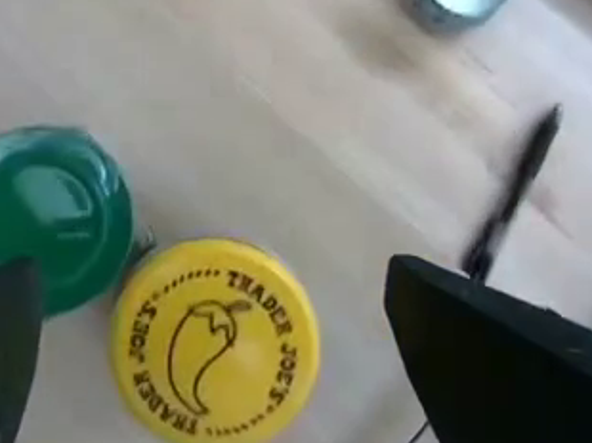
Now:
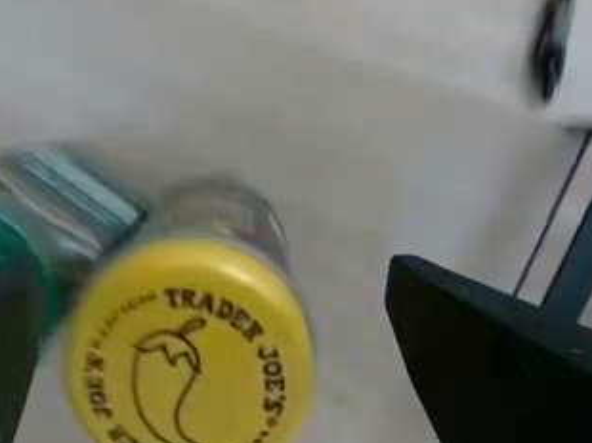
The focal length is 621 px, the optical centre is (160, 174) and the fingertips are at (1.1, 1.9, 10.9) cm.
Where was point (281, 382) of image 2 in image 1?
[290, 377]
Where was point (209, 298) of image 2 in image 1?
[260, 289]
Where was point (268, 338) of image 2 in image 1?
[293, 337]
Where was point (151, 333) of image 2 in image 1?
[206, 301]
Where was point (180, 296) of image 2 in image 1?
[239, 280]
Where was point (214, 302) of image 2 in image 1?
[264, 294]
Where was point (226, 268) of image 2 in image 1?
[277, 272]
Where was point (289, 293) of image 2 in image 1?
[314, 312]
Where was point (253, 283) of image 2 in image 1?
[294, 291]
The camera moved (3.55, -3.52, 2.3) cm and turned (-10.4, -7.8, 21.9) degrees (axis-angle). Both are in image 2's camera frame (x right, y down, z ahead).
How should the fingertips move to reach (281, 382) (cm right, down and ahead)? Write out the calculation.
In image 1: (290, 377)
Lens distortion: small
With the camera's turn undone = (290, 377) rotated by (10.4, 7.8, -21.9) degrees = (420, 188)
Disparity in y = 188 - 382 = -194 px
Pixels from centre = 188 - 174 = 14 px
Depth = (focal length × move down - pixels from centre × move ahead) / disparity = (621 × (-3.52) - 14 × 2.3) / (-194) = (-2185.92 - 32.2) / (-194) = -2218.12 / (-194) = 11.4 cm
Right of the camera = (x - centre x) × depth / focal length = (281 - 160) × 11.4 / 621 = 2.2 cm
Down from the camera = (y - centre y) × depth / focal length = (382 - 174) × 11.4 / 621 = 3.8 cm
From the fingertips = (right, down, depth) - fingertips = (2.2, 3.8, 11.4) - (1.1, 1.9, 10.9) = (1.1, 1.9, 0.5) cm
Between the fingers? no
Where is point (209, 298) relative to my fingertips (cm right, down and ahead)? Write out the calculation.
In image 1: (260, 289)
Lens distortion: small
With the camera's turn undone = (260, 289) rotated by (10.4, 7.8, -21.9) degrees = (361, 117)
Disparity in y = 117 - 298 = -181 px
Pixels from centre = 117 - 174 = -57 px
Depth = (focal length × move down - pixels from centre × move ahead) / disparity = (621 × (-3.52) - (-57) × 2.3) / (-181) = (-2185.92 - (-131.1)) / (-181) = -2054.82 / (-181) = 11.4 cm
Right of the camera = (x - centre x) × depth / focal length = (209 - 160) × 11.4 / 621 = 0.9 cm
Down from the camera = (y - centre y) × depth / focal length = (298 - 174) × 11.4 / 621 = 2.3 cm
From the fingertips = (right, down, depth) - fingertips = (0.9, 2.3, 11.4) - (1.1, 1.9, 10.9) = (-0.2, 0.4, 0.5) cm
Between the fingers? yes
